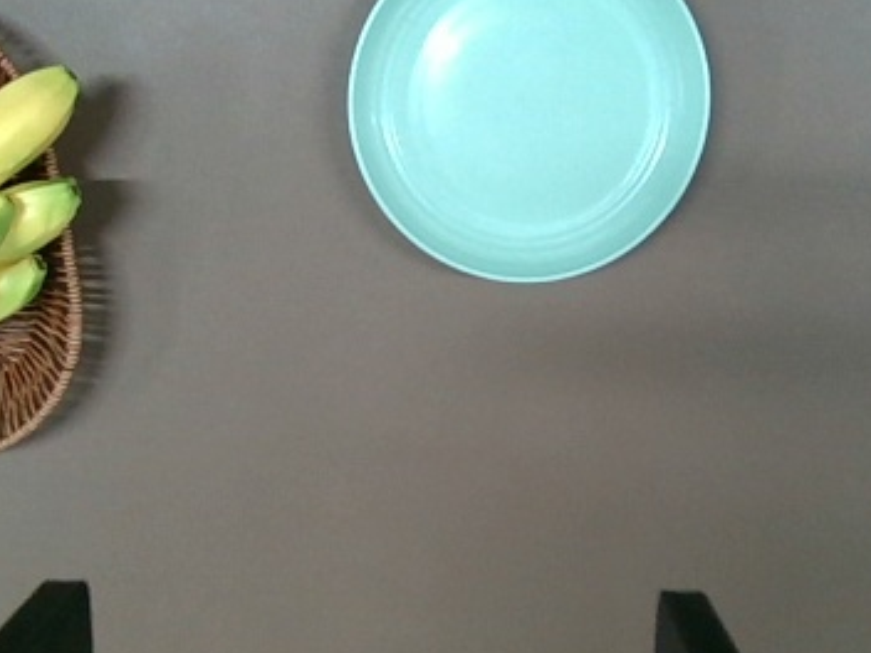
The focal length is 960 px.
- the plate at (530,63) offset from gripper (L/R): right: 0.063 metres
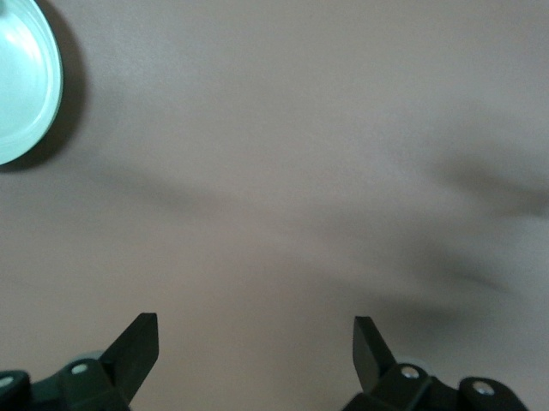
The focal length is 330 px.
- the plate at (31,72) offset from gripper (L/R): left: 0.238 metres
